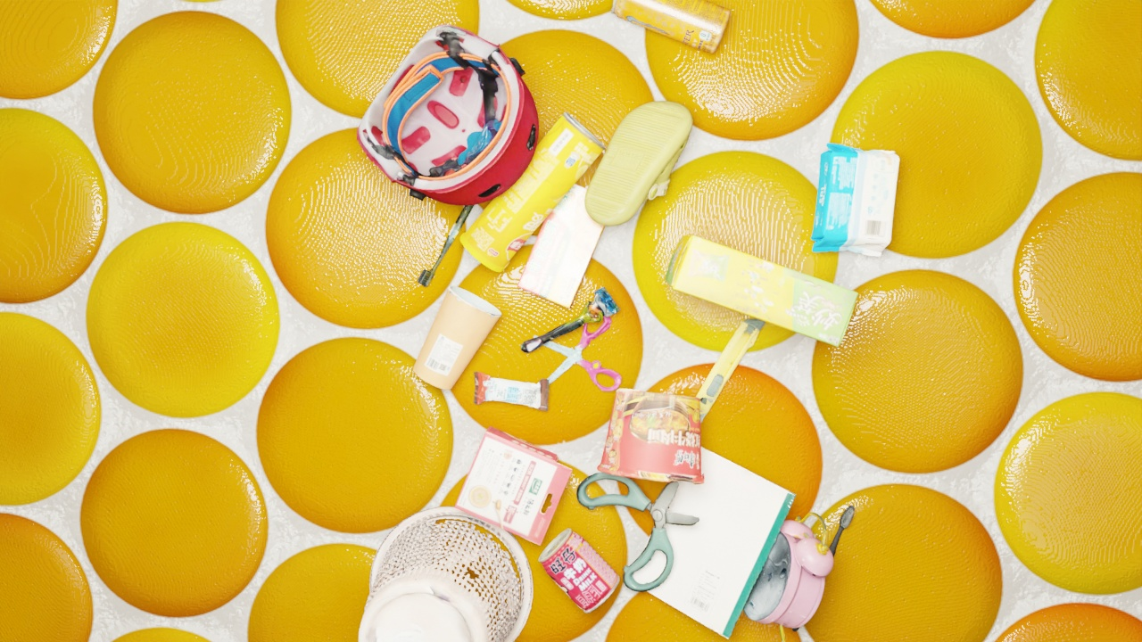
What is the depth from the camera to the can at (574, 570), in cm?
108.7
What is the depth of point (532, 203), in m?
1.013
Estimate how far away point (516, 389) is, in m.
1.088
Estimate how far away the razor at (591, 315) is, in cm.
108.1
